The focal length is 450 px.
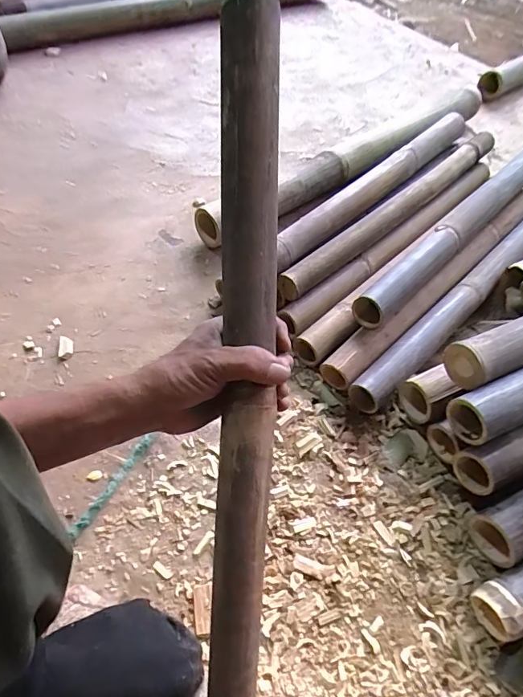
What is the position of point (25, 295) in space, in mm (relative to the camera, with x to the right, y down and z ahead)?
(-406, -89, 768)

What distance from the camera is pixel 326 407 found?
68.6 centimetres

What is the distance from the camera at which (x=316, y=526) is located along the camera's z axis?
58.3 centimetres

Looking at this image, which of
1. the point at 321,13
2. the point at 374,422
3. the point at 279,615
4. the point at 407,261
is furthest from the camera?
the point at 321,13

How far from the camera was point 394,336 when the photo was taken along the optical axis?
73.4cm

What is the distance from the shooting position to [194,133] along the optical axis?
3.631ft

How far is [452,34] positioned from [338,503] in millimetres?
2144

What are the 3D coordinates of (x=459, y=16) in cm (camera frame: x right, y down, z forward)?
(83.8, -139.8, 206.7)

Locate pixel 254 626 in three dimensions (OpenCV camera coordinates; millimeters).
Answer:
(-6, 241, 371)

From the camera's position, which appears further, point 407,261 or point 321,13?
point 321,13

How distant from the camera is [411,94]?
1.30m

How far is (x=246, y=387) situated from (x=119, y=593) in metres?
0.34

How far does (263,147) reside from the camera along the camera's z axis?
37.2 cm

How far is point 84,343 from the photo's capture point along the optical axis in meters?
0.72

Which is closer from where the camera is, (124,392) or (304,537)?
(124,392)

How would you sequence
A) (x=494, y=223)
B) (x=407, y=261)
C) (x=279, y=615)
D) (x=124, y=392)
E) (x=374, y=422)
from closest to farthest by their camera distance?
(x=124, y=392) < (x=279, y=615) < (x=374, y=422) < (x=407, y=261) < (x=494, y=223)

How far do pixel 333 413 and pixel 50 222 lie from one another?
0.64 metres

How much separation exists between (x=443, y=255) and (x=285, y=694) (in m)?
0.69

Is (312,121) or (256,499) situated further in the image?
(312,121)

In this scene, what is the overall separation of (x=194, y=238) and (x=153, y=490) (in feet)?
1.60

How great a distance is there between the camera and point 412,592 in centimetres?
54.6

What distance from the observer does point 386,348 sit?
71.8 cm

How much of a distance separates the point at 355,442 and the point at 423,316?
25.3 centimetres
